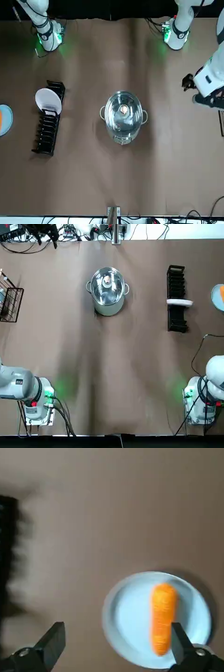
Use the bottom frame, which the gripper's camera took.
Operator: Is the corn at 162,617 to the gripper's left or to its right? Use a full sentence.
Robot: Horizontally, the corn at 162,617 is offset from the gripper to the right.
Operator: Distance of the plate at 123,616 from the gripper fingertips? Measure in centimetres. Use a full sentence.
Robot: Right now, the plate at 123,616 is 19.4 cm from the gripper tips.
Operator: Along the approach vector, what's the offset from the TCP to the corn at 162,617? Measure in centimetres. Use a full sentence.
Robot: In the gripper's forward direction, the gap from the tips to the corn at 162,617 measures 13.1 cm.
